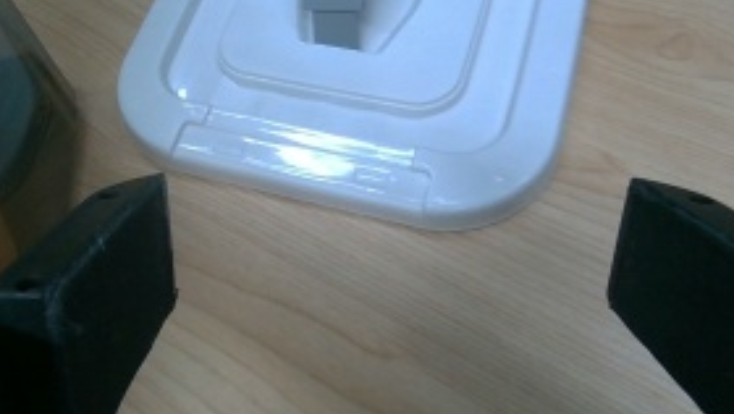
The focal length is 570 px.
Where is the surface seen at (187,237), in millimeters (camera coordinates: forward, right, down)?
(200, -64, 11)

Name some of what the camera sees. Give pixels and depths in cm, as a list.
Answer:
- lid [370, 27]: 22.0 cm

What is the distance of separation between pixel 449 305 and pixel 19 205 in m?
0.163

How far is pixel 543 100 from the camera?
203 mm

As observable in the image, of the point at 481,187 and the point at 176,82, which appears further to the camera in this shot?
the point at 176,82

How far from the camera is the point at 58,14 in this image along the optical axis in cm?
24.8

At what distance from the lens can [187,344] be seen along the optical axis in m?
0.184

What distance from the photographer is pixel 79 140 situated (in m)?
0.220

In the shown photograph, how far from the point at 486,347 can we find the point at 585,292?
36mm

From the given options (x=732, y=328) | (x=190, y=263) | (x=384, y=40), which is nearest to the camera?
(x=732, y=328)

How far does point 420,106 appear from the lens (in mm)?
205

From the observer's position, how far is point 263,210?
0.662 feet

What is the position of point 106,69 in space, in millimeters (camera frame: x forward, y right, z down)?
(233, -111, -58)

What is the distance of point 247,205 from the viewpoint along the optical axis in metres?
0.203

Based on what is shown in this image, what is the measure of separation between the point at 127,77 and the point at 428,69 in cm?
11.7

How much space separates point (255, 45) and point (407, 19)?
0.199 ft

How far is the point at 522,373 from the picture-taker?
175mm
